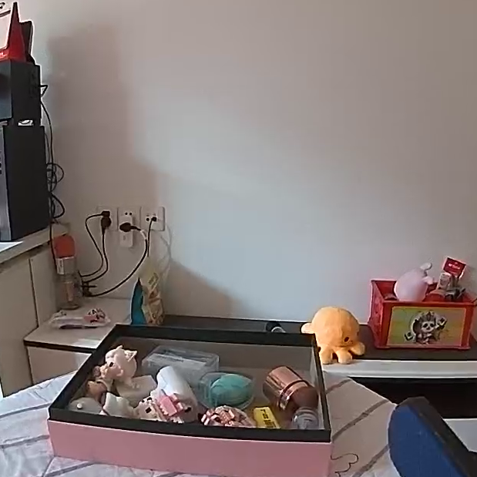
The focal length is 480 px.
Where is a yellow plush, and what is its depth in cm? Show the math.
Pixel: (335, 333)
Endpoints: (319, 309), (352, 362)
Size in pixels = √((352 - 319)² + (362 - 309)²) = 62 px
Physical size ≈ 18.4 cm
Depth = focal length × physical size / size in pixels = 480 × 18.4 / 62 = 142.5 cm
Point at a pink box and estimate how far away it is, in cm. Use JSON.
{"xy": [187, 451], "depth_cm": 43.1}
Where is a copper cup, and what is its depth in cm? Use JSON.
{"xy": [289, 385], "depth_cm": 51.6}
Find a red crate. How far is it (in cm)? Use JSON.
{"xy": [423, 320], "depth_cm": 133.9}
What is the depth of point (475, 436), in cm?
119.3
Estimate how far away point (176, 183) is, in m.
1.621
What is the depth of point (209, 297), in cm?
169.0
